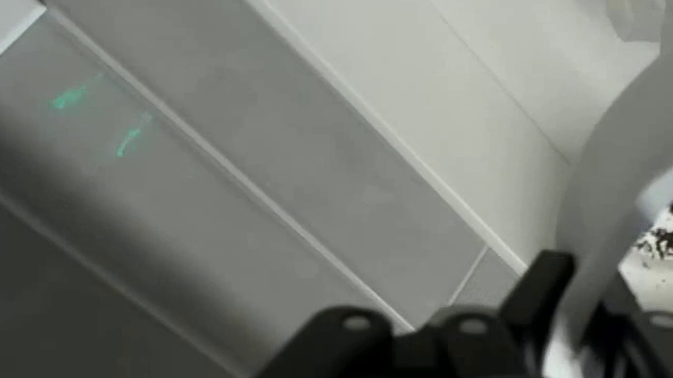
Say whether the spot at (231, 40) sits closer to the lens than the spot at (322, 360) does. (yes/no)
No.
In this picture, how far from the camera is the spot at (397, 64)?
Its depth is about 60.1 centimetres.
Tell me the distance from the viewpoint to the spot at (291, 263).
Looks like 55.8 centimetres.
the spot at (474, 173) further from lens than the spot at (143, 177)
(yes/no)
Yes.
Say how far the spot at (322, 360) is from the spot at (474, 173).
Straight line: 52.0 centimetres.
